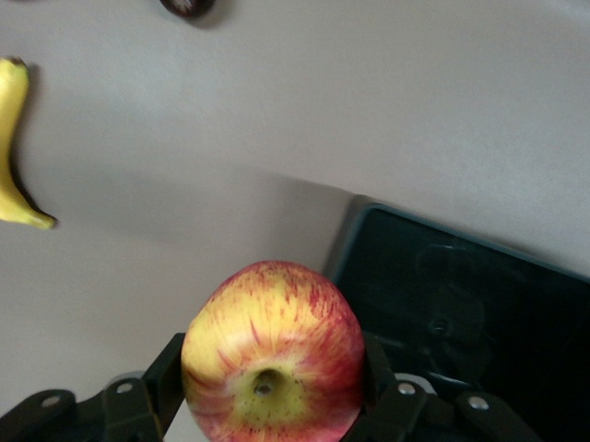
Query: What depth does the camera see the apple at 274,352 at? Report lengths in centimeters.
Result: Close to 11.7 centimeters.
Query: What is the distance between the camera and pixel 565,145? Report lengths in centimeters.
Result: About 39.5 centimeters.
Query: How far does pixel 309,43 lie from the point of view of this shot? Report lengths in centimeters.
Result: 38.5 centimeters.
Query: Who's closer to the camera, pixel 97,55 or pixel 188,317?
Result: Pixel 97,55 sits closer.
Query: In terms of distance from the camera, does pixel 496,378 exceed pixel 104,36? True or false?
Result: true
